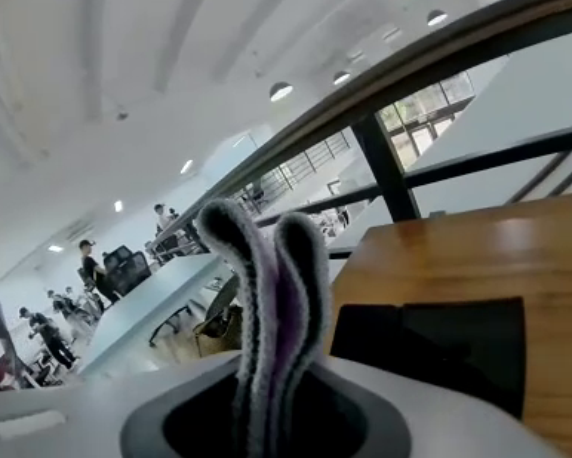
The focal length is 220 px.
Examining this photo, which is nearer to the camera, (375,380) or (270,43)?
(375,380)

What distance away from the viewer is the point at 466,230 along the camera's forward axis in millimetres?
328

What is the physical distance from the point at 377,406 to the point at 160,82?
5.644m

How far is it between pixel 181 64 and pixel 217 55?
2.628 feet

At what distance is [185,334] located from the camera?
2301 mm

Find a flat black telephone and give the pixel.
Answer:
(442, 346)

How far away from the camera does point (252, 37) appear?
4072 millimetres

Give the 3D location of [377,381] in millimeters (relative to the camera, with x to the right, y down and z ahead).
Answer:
(35, 56, 71)

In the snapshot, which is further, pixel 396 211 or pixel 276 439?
pixel 396 211

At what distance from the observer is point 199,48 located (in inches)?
143.85

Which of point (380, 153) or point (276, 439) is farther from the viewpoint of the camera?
point (380, 153)

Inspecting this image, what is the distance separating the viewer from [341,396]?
6.3cm

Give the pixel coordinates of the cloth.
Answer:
(273, 314)

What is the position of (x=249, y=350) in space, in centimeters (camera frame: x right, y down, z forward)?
(-1.3, 4.5, 7.6)

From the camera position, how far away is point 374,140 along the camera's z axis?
462 millimetres

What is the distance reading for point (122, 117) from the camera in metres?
3.789

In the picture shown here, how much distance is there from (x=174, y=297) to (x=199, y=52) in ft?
16.452

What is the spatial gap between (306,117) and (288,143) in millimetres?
93

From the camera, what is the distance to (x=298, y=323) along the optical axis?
78 mm
